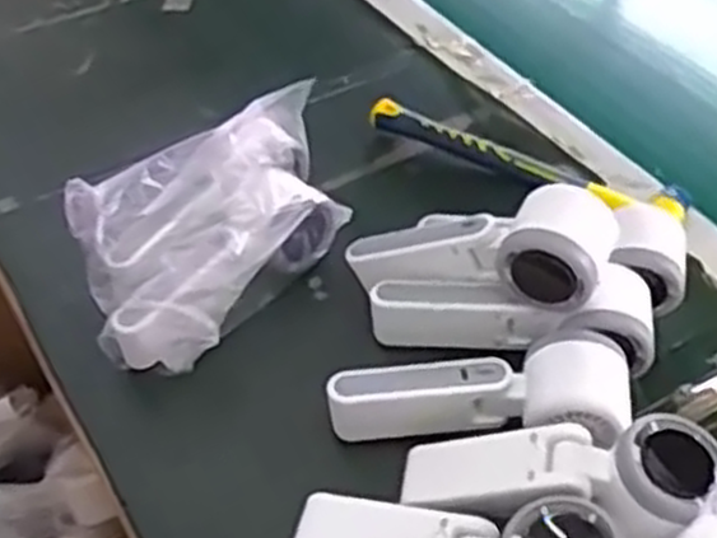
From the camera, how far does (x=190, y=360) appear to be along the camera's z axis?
1.975 ft

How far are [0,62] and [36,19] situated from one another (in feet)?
0.251

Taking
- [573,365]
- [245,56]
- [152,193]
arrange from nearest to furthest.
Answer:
[573,365], [152,193], [245,56]

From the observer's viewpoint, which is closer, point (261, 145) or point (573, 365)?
point (573, 365)

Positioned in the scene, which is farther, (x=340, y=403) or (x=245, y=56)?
(x=245, y=56)

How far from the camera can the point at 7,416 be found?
0.895m

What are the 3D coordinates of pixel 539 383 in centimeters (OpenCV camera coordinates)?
(10.1, 6.4, 54.7)

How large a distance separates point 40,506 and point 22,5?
472mm

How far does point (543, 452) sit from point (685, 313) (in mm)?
186

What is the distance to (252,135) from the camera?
659 mm

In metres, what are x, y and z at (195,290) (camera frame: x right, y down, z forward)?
(-0.100, 0.013, 0.601)

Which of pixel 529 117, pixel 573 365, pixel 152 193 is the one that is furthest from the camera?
pixel 529 117

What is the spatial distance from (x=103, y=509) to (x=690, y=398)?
54.6cm

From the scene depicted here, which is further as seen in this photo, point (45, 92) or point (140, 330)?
point (45, 92)

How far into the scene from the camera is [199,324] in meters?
0.586

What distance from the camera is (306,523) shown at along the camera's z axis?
1.688 ft

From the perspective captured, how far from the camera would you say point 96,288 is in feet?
2.189

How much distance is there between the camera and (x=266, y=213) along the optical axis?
620 mm

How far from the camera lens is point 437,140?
29.70 inches

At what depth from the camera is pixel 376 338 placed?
62.9cm

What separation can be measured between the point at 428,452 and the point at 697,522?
0.486ft

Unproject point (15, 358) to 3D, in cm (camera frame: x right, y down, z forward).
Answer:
(-33.3, 8.7, 94.8)

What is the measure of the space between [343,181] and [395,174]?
0.040m
